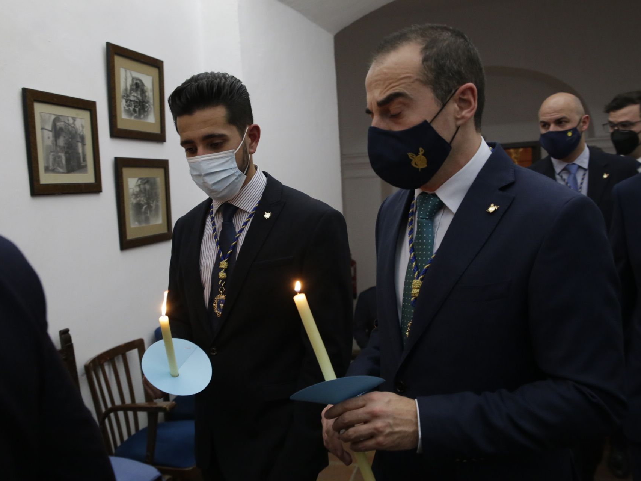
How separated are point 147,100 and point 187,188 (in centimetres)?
69

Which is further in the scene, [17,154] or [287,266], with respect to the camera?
[17,154]

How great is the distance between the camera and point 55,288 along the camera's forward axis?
2702 mm

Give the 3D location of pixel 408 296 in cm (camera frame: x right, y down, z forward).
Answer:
(20, 13, 134)

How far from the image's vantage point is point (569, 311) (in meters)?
1.08

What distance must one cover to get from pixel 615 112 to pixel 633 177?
6.58 feet

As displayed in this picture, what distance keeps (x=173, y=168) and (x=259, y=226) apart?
203 cm

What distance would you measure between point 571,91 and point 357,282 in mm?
3918

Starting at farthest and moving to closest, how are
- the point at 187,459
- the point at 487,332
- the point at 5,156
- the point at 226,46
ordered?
the point at 226,46
the point at 187,459
the point at 5,156
the point at 487,332

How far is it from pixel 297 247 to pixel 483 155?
27.3 inches

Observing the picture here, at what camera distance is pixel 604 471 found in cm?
389

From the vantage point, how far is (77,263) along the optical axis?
2856 millimetres

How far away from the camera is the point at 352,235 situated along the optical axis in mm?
8524

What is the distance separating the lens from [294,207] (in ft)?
6.27

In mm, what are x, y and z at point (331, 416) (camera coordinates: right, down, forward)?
(20, 338, 1107)

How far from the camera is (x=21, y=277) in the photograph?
29.5 inches

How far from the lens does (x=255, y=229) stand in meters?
1.88

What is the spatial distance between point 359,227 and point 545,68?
129 inches

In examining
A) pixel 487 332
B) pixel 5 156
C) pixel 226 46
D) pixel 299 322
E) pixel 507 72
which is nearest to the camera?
pixel 487 332

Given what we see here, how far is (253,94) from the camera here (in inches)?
152

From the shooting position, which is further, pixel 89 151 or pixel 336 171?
pixel 336 171

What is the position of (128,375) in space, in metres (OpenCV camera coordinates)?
(-1.07, 0.76, 3.18)
